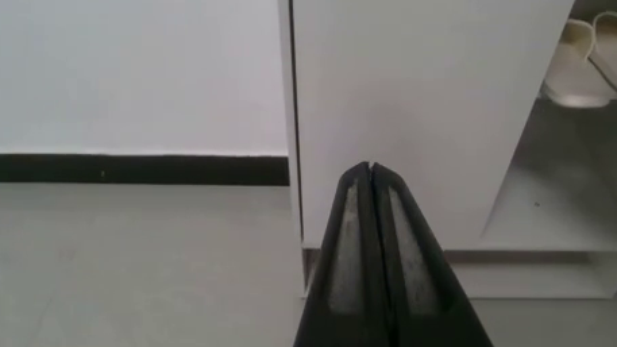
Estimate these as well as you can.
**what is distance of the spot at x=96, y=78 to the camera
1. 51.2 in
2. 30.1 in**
2

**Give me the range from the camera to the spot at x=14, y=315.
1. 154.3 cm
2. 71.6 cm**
2

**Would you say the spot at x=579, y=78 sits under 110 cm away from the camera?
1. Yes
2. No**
1

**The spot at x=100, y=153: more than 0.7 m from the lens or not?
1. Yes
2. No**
1

